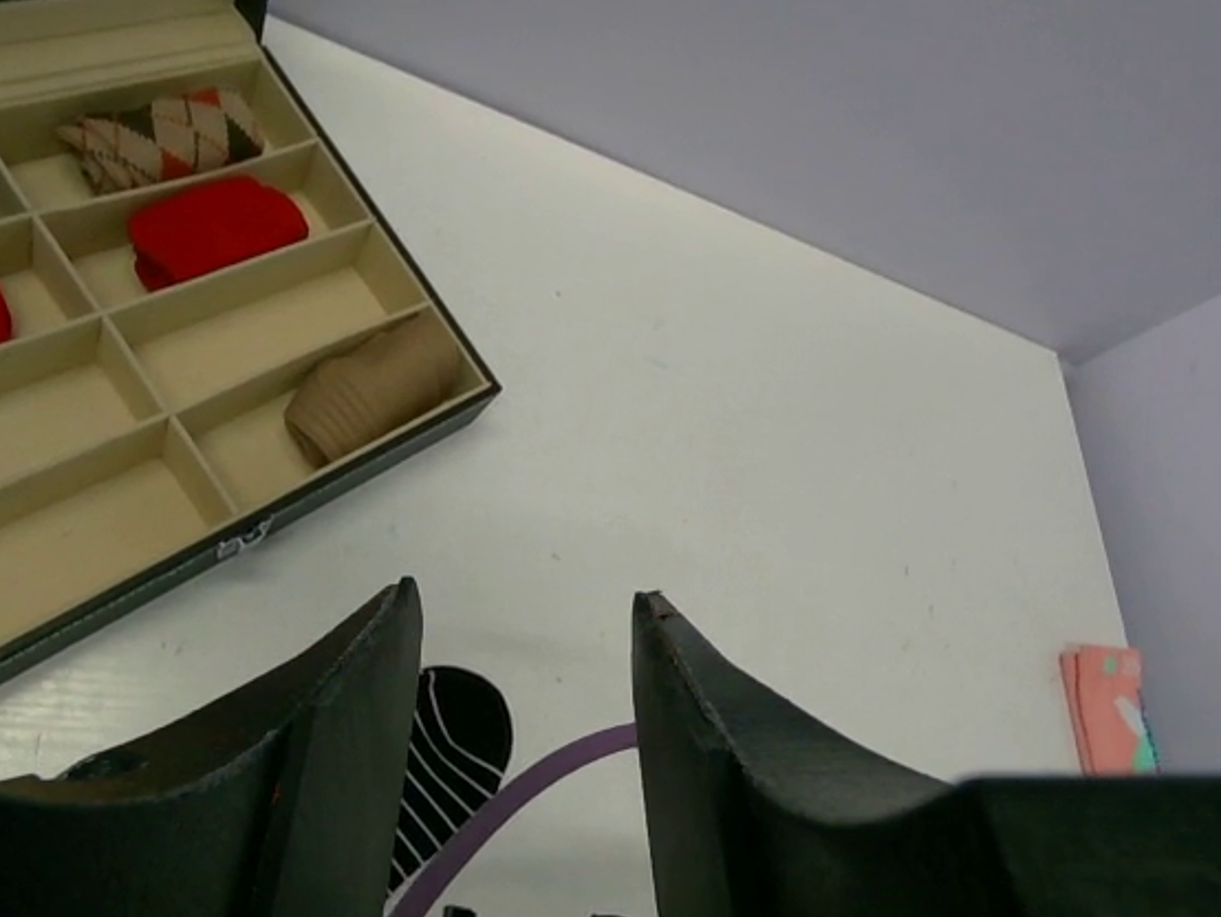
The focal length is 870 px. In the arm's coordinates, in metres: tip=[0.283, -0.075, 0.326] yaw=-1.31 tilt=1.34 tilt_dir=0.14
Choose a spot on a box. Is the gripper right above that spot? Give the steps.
Box: at (49, 477)
Spot straight below the gripper: (220, 782)
Gap right in the image ≈ -0.099 m
Gap up in the image ≈ 0.119 m
Image right, in the arm's axes = (cos(yaw), sin(yaw)) = (cos(-1.31), sin(-1.31)) = (0.258, -0.966)
Image up, in the arm's axes = (-sin(yaw), cos(yaw)) = (0.966, 0.258)
Move = gap right · image right + gap up · image up = -0.099 · (0.258, -0.966) + 0.119 · (0.966, 0.258) = (0.089, 0.126) m
New position = tip + move = (0.283, -0.075) + (0.089, 0.126) = (0.372, 0.051) m
Length of the move = √(0.089² + 0.126²) = 0.154 m
Lined up (within 0.02 m)? 0.154 ≥ 0.02, so no
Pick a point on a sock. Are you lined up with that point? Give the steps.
Sock: at (461, 735)
Spot straight below the gripper: (220, 782)
Gap right in the image ≈ 0.118 m
Gap up in the image ≈ 0.033 m
Image right, in the arm's axes = (cos(yaw), sin(yaw)) = (cos(-1.31), sin(-1.31)) = (0.258, -0.966)
Image up, in the arm's axes = (-sin(yaw), cos(yaw)) = (0.966, 0.258)
Move = gap right · image right + gap up · image up = 0.118 · (0.258, -0.966) + 0.033 · (0.966, 0.258) = (0.062, -0.105) m
New position = tip + move = (0.283, -0.075) + (0.062, -0.105) = (0.345, -0.180) m
Length of the move = √(0.062² + (-0.105)²) = 0.122 m
Lined up (within 0.02 m)? 0.122 ≥ 0.02, so no
